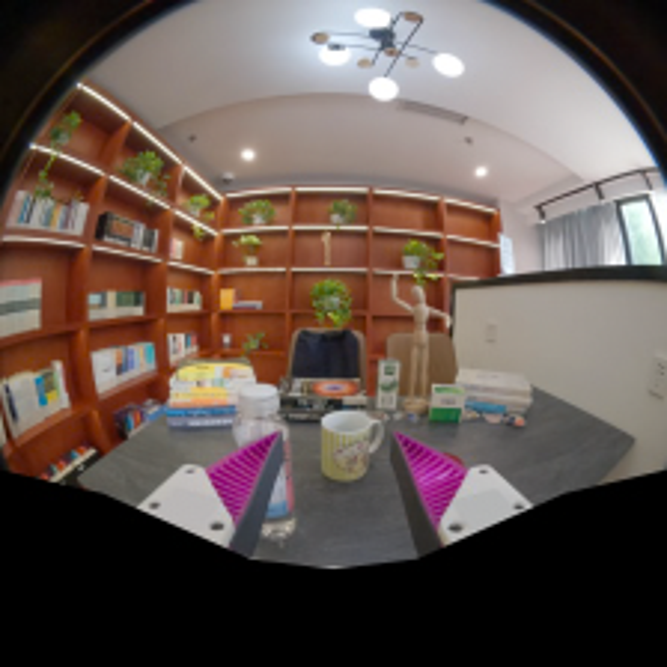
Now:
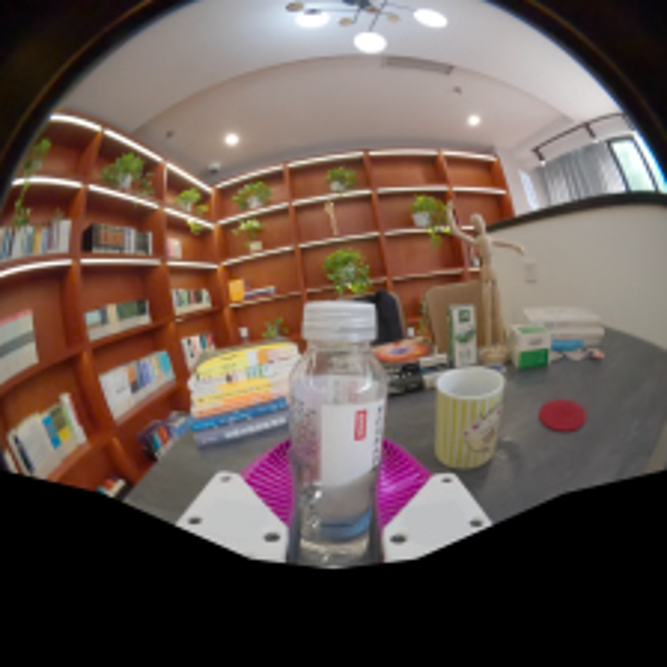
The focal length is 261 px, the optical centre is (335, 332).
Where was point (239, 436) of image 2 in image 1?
[199, 425]
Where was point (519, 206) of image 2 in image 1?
[509, 263]
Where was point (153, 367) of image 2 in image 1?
[138, 355]
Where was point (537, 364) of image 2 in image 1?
[448, 420]
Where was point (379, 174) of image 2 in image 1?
[380, 212]
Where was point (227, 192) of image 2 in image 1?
[236, 203]
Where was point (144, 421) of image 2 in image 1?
[122, 402]
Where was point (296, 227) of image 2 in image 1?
[292, 250]
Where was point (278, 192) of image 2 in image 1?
[282, 213]
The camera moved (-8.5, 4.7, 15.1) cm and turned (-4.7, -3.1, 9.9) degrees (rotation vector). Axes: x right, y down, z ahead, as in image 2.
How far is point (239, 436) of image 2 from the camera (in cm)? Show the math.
Match in image 1: (199, 425)
Lens distortion: too large to triangulate
Estimated depth: about 37.3 cm
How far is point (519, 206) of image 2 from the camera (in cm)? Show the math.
Match in image 1: (509, 263)
Lens distortion: too large to triangulate
Estimated depth: about 205.3 cm
